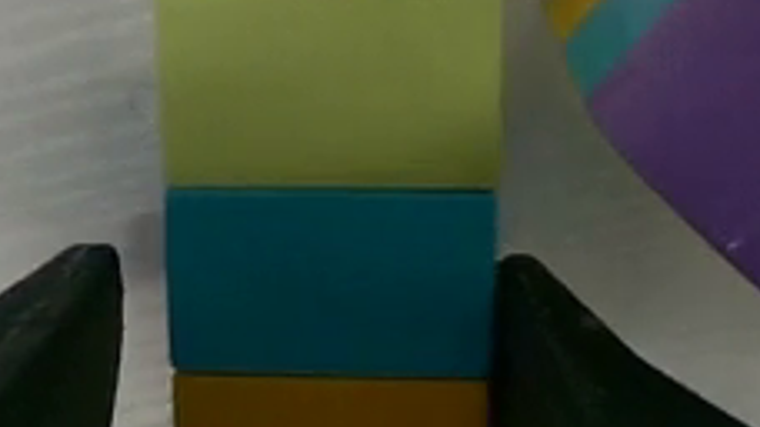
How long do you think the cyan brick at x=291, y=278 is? Somewhere around 31 millimeters.
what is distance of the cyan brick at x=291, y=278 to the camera The camera is 123 millimeters from the cyan brick at x=291, y=278.
